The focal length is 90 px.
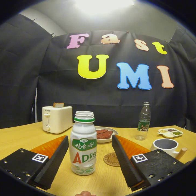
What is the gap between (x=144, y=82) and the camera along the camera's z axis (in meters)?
0.79

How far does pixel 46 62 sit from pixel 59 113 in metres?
0.86

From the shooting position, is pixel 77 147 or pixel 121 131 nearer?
pixel 77 147

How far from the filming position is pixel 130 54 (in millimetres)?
835

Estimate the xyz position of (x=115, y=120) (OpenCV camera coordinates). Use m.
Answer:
(0.160, 0.230, 0.770)

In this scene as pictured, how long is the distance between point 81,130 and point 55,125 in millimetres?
331

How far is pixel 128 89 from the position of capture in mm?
794

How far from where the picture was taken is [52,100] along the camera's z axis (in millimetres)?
828

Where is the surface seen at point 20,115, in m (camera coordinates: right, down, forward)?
(-0.706, 0.180, 0.576)

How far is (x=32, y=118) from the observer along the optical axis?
2.367 feet

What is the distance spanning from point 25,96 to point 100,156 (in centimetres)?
85.3

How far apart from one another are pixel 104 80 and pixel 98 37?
0.70 m

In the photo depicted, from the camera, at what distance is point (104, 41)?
2.895 feet

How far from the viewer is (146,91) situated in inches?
30.61

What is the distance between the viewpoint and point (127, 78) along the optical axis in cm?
80.3

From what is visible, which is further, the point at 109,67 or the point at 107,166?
the point at 109,67

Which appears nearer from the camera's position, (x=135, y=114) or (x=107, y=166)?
(x=107, y=166)
